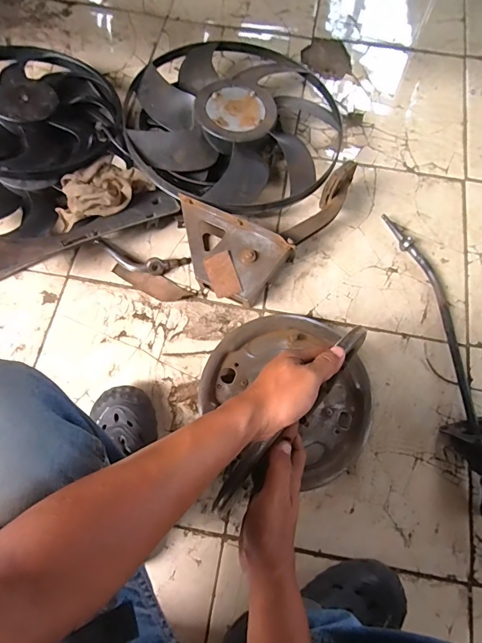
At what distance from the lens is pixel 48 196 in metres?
0.780

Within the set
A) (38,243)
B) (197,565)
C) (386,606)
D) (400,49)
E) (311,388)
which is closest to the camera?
(311,388)

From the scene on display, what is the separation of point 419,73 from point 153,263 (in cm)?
79.9

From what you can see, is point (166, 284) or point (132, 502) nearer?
point (132, 502)

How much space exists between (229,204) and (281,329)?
0.255 metres

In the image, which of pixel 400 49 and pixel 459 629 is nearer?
pixel 459 629

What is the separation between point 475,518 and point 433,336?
0.315m

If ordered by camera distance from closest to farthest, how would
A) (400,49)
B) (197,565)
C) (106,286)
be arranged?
(197,565), (106,286), (400,49)

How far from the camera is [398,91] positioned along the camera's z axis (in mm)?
942

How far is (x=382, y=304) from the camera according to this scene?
783 mm

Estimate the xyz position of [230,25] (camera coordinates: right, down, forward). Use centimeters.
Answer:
(-2.6, -75.6, 100.9)

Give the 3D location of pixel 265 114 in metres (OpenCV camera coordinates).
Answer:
(0.050, -0.423, 0.808)

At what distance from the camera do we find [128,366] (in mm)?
735

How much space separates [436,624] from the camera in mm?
595

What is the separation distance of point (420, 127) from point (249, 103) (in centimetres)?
40.8

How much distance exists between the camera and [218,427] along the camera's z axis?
0.332 metres

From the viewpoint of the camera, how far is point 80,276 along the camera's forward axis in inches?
31.13

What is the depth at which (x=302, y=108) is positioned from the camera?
92.4cm

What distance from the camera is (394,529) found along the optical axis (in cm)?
64.8

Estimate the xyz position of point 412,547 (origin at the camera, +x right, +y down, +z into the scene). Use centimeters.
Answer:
(27.7, 36.4, 63.6)

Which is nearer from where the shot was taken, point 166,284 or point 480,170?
point 166,284

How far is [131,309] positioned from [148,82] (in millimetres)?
474

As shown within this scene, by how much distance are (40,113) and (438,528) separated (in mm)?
1039
